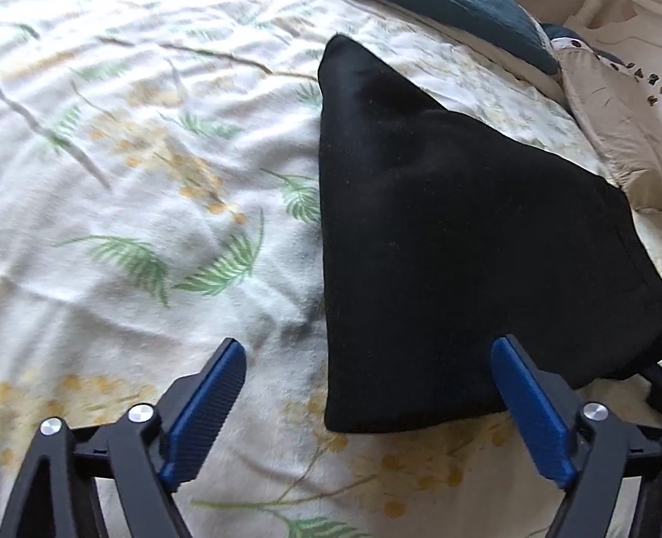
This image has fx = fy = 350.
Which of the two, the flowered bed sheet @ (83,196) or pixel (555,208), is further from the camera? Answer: pixel (555,208)
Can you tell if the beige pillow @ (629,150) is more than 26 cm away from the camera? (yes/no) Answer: yes
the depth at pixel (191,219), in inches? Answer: I'd say 6.0 in.
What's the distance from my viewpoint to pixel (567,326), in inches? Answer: About 5.6 in.
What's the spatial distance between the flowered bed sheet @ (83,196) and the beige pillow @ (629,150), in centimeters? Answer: I get 77.1 cm.
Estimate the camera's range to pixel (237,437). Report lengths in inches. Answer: 4.5 in from the camera.
